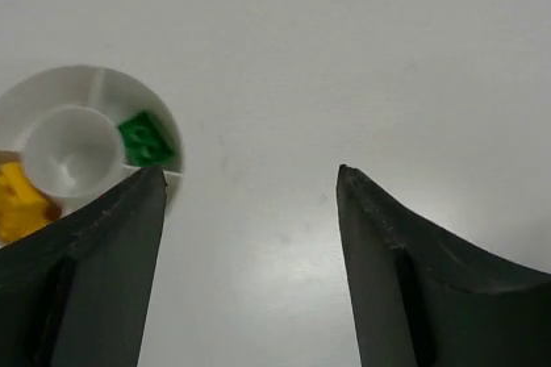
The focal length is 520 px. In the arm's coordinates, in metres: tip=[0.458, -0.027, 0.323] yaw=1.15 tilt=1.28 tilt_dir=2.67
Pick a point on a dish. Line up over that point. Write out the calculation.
Dish: pixel (74, 73)
Going straight down, the gripper lands at: (205, 282)
Error right in the image ≈ -0.108 m
Error up in the image ≈ 0.140 m
Image right, in the arm's axes = (cos(yaw), sin(yaw)) = (cos(1.15), sin(1.15)) = (0.408, 0.913)
Image up, in the arm's axes = (-sin(yaw), cos(yaw)) = (-0.913, 0.408)
Move = error right · image right + error up · image up = -0.108 · (0.408, 0.913) + 0.140 · (-0.913, 0.408) = (-0.172, -0.041) m
New position = tip + move = (0.458, -0.027) + (-0.172, -0.041) = (0.286, -0.068) m
Length of the move = √((-0.172)² + (-0.041)²) = 0.177 m
Lined up before moving (within 0.02 m)? 0.177 ≥ 0.02, so no
